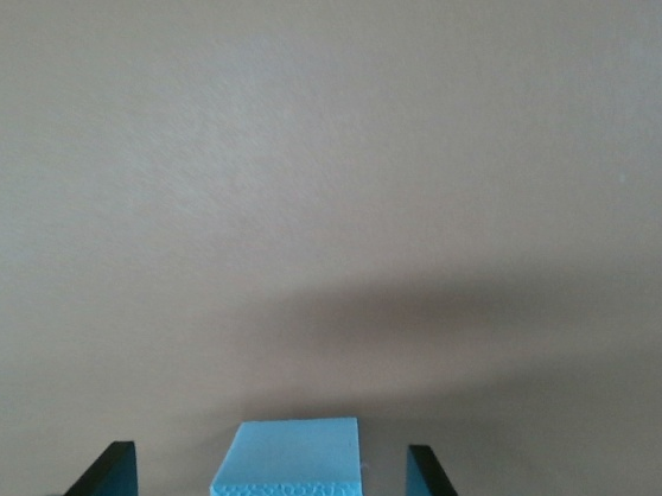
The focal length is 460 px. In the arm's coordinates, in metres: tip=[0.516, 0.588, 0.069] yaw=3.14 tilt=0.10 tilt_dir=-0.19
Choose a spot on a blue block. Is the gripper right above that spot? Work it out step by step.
Blue block: at (285, 489)
Where the gripper would land: (297, 389)
Gap right in the image ≈ 0.002 m
Gap up in the image ≈ -0.016 m
Image right, in the arm's axes = (cos(yaw), sin(yaw)) = (cos(3.14), sin(3.14)) = (-1.000, 0.002)
Image up, in the arm's axes = (-sin(yaw), cos(yaw)) = (-0.002, -1.000)
Move = gap right · image right + gap up · image up = 0.002 · (-1.000, 0.002) + (-0.016) · (-0.002, -1.000) = (-0.002, 0.016) m
Goal = tip + move = (0.516, 0.588) + (-0.002, 0.016) = (0.514, 0.604) m
Length of the move = √((-0.002)² + 0.016²) = 0.016 m
Lined up (within 0.02 m)? 0.016 < 0.02, so yes
